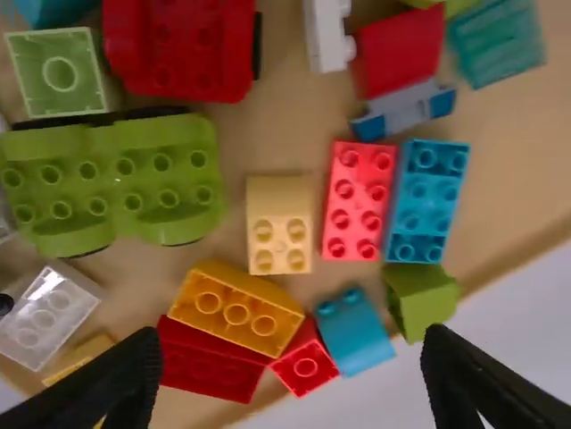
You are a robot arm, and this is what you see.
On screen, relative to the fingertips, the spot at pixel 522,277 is higher.
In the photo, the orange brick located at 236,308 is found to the left of the gripper.
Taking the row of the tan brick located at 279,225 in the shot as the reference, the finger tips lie below it.
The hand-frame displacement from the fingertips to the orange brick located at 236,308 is 3.1cm left, 5.5cm down and 7.9cm forward.
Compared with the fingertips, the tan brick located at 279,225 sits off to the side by 0.7cm left.
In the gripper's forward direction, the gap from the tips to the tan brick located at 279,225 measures 8.3cm.
